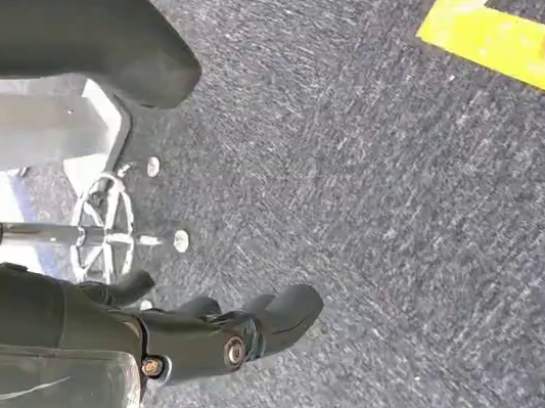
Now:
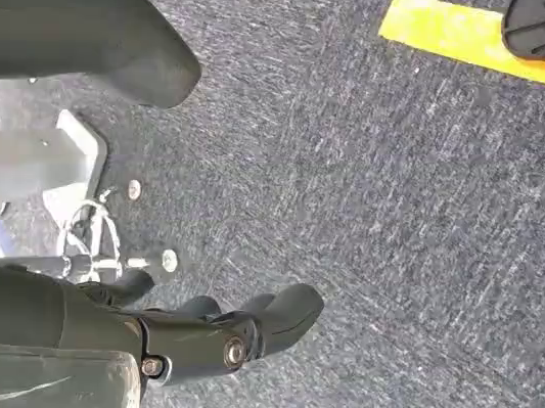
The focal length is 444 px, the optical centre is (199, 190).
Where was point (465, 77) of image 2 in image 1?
[502, 90]
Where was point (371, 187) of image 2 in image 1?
[390, 193]
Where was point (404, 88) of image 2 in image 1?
[436, 95]
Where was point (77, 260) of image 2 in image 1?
[91, 231]
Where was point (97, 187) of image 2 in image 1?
[117, 160]
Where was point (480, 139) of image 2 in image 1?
[508, 157]
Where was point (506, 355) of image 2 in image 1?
[506, 377]
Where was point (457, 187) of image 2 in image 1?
[478, 203]
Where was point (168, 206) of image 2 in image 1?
[185, 186]
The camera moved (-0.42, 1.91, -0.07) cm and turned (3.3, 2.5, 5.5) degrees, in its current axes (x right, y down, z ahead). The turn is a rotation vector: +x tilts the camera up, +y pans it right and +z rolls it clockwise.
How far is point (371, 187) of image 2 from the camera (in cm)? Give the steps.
Match in image 1: (390, 193)
Lens distortion: small
With the camera's turn undone = (390, 193) rotated by (-3.3, -2.5, -5.5) degrees = (368, 201)
Parallax in y = 201 - 187 = 14 px
Pixels from centre = 201 - 190 = 11 px
Depth = (focal length × move down - pixels from centre × move ahead) / parallax = (444 × 1.91 - 11 × (-0.07)) / 14 = (848.04 - (-0.77)) / 14 = 848.81 / 14 = 60.6 cm
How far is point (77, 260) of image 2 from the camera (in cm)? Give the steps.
Match in image 1: (91, 231)
Lens distortion: small
With the camera's turn undone = (91, 231) rotated by (-3.3, -2.5, -5.5) degrees = (75, 269)
Parallax in y = 269 - 260 = 9 px, too small to triangulate
Estimated depth ≈ 96.9 cm
